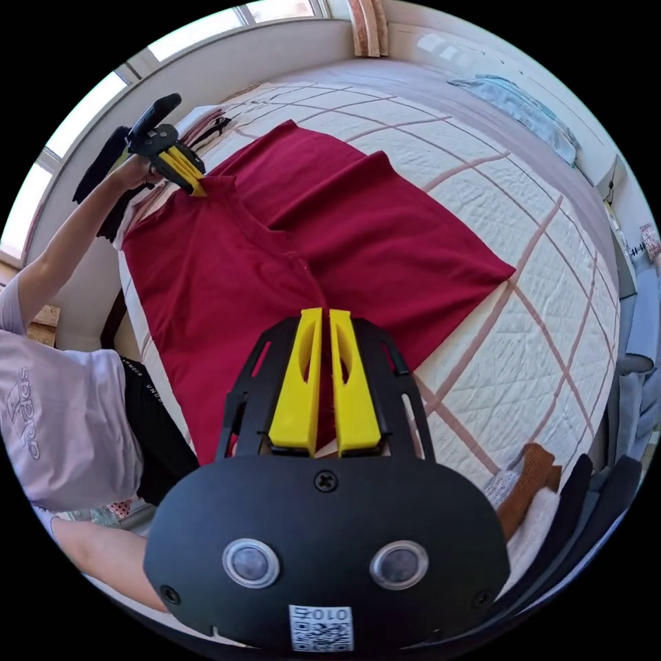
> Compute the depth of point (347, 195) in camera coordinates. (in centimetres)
22.7 centimetres.
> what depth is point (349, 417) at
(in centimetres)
6.8 centimetres.
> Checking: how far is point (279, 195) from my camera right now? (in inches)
9.4 inches.
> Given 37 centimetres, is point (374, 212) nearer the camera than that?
Yes.
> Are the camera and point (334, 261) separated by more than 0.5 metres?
No.
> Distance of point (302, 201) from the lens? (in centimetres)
22.5 centimetres.
